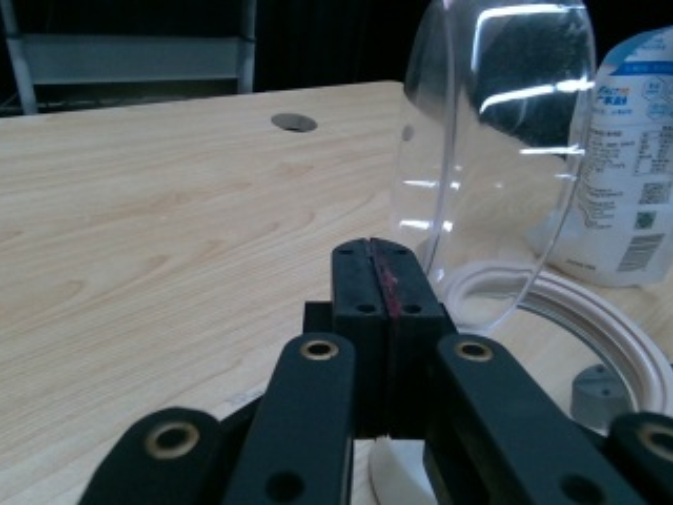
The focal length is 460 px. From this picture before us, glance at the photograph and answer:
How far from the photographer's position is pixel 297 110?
513 mm

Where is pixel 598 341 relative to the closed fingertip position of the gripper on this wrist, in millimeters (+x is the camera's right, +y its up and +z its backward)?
(87, -24, -51)

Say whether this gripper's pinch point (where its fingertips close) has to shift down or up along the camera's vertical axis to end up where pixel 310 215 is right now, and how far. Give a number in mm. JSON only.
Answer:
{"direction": "up", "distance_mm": 36}

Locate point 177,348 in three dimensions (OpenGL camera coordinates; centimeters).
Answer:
(-8.1, -4.9, -23.1)

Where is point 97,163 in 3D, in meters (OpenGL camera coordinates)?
(-0.188, 0.070, -0.353)

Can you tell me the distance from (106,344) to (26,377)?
0.118 ft

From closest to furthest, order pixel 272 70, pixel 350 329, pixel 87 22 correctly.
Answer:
pixel 350 329, pixel 87 22, pixel 272 70

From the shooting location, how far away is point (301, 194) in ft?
1.22

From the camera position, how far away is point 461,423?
0.203 ft

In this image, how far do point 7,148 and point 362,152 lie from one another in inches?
11.92

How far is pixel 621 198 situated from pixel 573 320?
16.9 cm

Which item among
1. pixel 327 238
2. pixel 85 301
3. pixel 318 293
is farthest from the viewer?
pixel 327 238

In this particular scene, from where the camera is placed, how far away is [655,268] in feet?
1.11

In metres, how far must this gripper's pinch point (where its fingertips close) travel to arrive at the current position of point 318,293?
0.17

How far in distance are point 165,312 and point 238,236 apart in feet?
0.27

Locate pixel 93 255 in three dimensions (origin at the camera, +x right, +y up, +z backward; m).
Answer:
(-0.148, -0.002, -0.272)

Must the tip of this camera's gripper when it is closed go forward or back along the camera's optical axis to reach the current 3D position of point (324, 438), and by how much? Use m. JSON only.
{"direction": "back", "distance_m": 0.061}

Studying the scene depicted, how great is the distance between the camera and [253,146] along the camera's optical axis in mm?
422

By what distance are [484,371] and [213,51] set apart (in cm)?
175.6

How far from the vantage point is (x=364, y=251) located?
4.60 inches

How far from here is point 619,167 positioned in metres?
0.28

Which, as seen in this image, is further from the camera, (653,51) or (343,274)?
(653,51)

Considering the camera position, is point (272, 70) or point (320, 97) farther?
point (272, 70)

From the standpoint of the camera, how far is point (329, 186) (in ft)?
1.27

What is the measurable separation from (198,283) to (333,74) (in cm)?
170.9

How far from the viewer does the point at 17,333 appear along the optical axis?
0.721 ft

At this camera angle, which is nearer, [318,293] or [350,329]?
[350,329]
